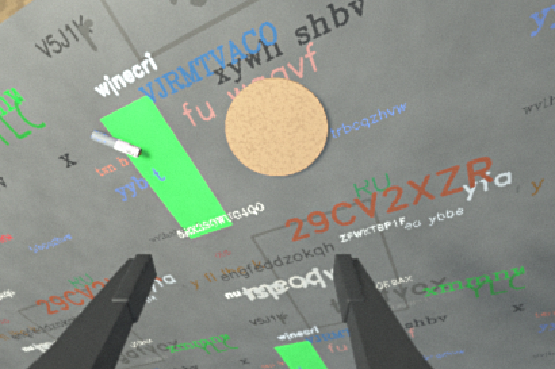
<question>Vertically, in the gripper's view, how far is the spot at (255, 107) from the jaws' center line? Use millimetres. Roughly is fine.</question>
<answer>up by 1</answer>
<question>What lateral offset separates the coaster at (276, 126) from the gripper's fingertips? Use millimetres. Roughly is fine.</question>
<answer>right by 14</answer>
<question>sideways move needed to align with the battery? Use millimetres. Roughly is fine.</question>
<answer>left by 136</answer>
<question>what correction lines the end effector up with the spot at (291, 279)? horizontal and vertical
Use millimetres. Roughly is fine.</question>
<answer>right by 35 and down by 219</answer>
